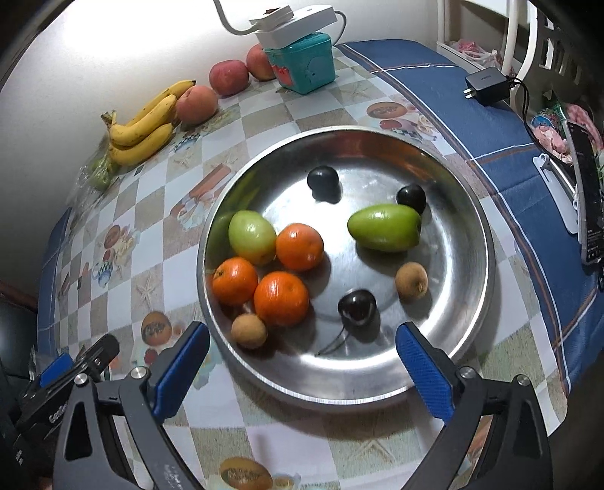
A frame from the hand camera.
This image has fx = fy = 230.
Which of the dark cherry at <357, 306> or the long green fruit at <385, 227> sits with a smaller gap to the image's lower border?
the dark cherry
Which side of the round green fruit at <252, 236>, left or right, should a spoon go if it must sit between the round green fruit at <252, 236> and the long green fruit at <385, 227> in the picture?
right
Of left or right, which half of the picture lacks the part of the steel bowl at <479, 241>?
left
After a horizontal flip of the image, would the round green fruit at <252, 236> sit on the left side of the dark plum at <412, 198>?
no
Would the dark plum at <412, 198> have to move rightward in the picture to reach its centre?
no
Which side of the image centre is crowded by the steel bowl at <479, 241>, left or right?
right
